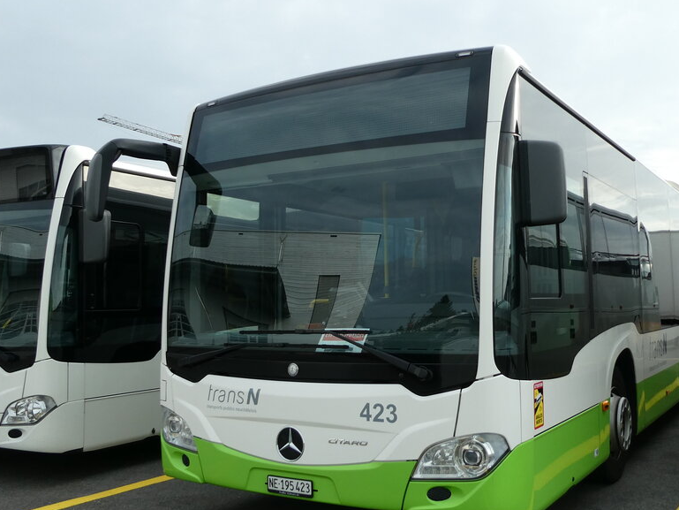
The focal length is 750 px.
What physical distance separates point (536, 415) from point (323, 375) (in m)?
1.15

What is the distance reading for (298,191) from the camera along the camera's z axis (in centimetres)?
440

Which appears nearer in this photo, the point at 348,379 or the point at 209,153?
the point at 348,379

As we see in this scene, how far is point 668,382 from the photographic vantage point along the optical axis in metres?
7.70

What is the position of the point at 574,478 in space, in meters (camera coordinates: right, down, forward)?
(1.44, 1.37, 4.56)

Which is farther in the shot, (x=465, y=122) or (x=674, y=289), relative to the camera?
(x=674, y=289)

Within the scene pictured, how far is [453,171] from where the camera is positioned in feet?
13.1

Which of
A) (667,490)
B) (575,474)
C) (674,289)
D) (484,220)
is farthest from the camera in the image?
(674,289)

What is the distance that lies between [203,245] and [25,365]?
2371 millimetres

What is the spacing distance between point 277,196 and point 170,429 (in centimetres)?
165

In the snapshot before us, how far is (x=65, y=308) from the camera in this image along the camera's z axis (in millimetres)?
6257

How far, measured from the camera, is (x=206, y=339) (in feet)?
15.0

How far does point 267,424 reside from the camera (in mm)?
4206

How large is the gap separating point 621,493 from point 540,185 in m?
2.98

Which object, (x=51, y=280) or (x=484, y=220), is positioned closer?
(x=484, y=220)

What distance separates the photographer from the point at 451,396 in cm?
373

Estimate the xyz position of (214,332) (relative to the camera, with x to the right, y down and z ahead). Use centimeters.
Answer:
(-76, 47, 455)

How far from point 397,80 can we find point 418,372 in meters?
1.68

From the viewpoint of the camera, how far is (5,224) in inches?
256

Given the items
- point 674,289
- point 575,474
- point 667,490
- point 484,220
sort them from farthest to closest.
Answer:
point 674,289 > point 667,490 > point 575,474 > point 484,220

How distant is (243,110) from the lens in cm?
485

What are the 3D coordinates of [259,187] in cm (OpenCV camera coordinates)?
(-49, -41, 457)

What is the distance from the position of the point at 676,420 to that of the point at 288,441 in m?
6.36
